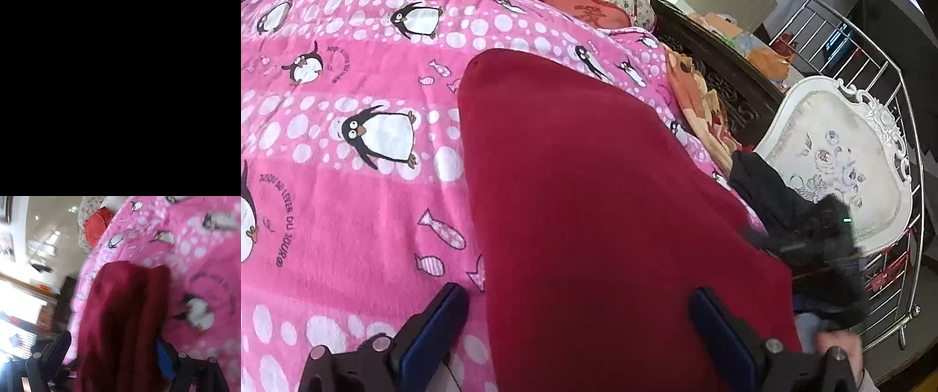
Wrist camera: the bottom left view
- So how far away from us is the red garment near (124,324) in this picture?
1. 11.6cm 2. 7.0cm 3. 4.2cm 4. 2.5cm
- 1
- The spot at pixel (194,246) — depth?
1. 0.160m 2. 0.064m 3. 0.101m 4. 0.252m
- 3
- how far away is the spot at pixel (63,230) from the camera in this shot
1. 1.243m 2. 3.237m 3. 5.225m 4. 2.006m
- 1
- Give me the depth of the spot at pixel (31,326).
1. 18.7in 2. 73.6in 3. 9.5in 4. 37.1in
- 2
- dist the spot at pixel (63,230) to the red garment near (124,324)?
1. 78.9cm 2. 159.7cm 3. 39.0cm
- 2
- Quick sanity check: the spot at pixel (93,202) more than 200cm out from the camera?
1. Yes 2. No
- 2
